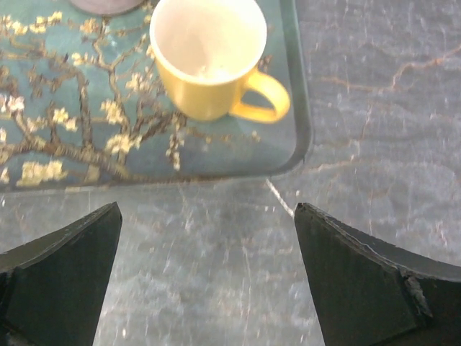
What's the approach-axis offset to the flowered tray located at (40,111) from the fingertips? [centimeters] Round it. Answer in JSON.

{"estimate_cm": 16}

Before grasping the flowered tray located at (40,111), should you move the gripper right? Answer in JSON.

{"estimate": false}

